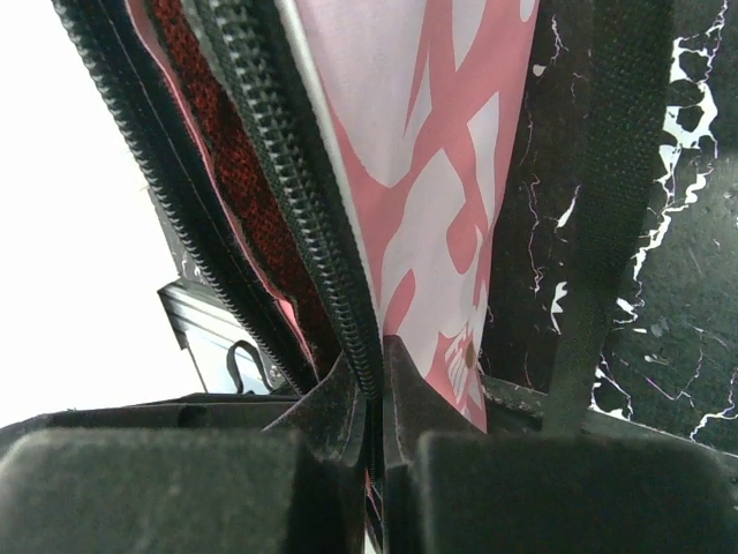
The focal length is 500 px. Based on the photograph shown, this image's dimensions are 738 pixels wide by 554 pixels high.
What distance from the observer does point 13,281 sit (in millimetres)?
551

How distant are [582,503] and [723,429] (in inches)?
11.13

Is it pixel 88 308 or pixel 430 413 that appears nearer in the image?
pixel 430 413

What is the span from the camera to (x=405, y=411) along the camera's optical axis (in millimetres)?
89

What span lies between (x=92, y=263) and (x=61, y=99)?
18.7cm

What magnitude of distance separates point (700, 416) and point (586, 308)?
7.9 centimetres

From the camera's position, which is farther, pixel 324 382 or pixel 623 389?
pixel 623 389

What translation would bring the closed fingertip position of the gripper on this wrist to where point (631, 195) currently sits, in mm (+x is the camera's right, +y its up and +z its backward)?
(121, 60, -81)

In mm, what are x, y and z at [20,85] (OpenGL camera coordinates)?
(-363, 199, -525)

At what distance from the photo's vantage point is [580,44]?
0.22 m

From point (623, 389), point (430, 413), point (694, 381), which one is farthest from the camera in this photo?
point (623, 389)

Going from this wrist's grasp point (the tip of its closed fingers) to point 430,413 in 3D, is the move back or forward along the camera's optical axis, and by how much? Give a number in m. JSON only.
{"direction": "back", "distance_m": 0.062}

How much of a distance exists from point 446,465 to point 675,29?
0.23 metres

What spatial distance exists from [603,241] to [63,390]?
0.63m

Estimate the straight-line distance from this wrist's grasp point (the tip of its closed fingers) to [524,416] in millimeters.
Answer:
230

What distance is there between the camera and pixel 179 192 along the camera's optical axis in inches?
3.36

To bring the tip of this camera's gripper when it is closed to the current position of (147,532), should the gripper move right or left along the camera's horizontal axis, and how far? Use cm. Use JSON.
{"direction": "left", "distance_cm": 1.6}

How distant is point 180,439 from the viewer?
0.03 metres

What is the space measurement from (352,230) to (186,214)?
0.096ft

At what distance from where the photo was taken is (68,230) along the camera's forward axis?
1.910 feet

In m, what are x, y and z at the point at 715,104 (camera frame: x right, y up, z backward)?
(0.139, 0.069, -0.194)

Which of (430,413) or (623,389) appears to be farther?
(623,389)

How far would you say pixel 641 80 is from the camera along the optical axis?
207 mm

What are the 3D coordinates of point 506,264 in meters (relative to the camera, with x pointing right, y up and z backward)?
(0.082, 0.007, -0.294)

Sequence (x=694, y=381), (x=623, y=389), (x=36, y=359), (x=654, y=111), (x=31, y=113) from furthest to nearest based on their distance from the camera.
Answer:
(x=36, y=359) → (x=31, y=113) → (x=623, y=389) → (x=694, y=381) → (x=654, y=111)

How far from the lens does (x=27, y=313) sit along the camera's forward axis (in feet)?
1.86

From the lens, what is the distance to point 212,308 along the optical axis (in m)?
0.61
